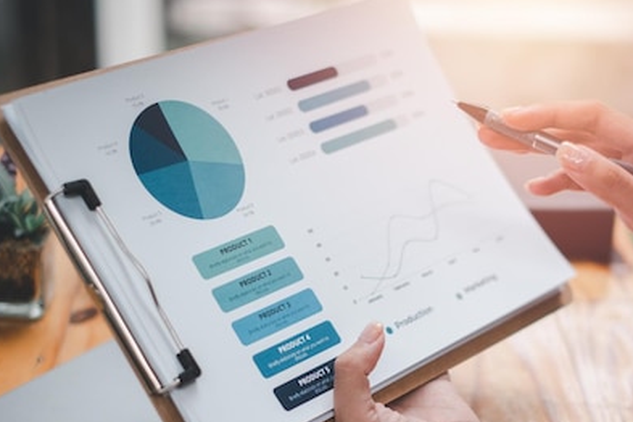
> How long is the clipboard metal clip seen at column 105, row 298 from one end to the other?
11.7 centimeters
> what is distance of the document page seen at column 287, row 213 to the camera
84.0 centimeters
